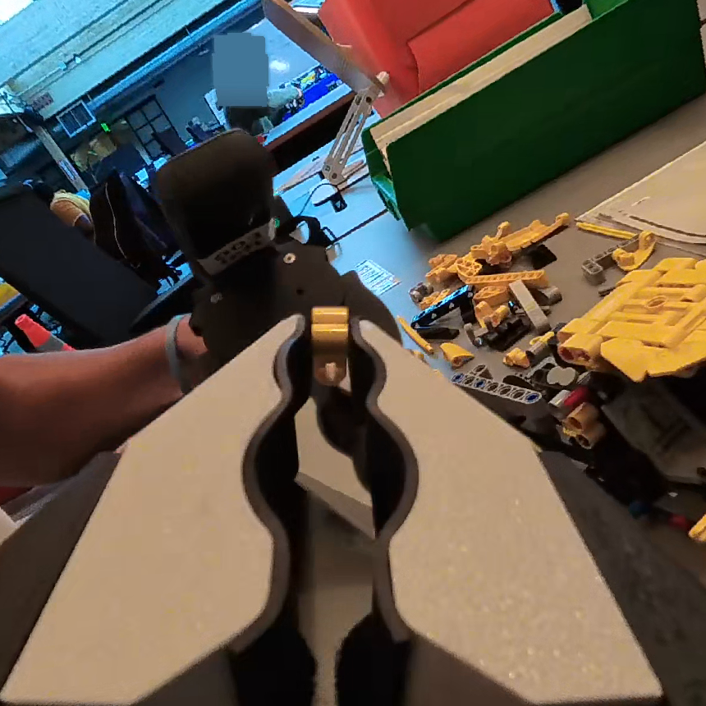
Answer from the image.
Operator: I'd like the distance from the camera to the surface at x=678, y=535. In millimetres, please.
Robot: About 217 millimetres from the camera.
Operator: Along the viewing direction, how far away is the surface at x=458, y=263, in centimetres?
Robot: 50.6 centimetres from the camera.
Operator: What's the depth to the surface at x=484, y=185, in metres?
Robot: Estimated at 0.597 metres.
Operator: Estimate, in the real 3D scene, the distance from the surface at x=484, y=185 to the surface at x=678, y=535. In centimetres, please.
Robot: Around 43.1 centimetres, point to point.
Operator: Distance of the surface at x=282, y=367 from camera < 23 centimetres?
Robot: yes
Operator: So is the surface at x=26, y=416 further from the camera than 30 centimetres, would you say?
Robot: yes
